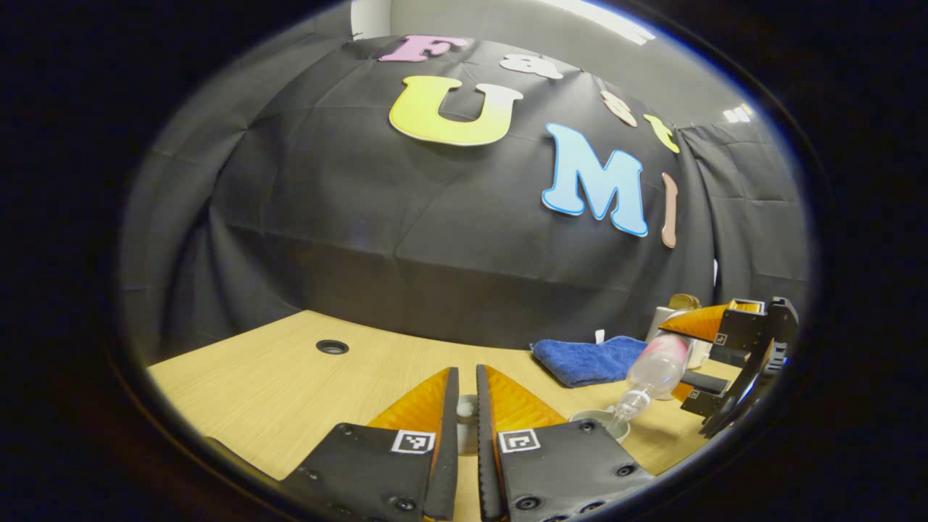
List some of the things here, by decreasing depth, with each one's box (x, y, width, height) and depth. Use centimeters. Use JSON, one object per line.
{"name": "blue letter M", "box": [542, 123, 106, 113], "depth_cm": 53.6}
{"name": "yellow letter U", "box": [389, 75, 134, 71], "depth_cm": 46.3}
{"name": "blue towel", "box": [531, 336, 116, 52], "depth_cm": 36.7}

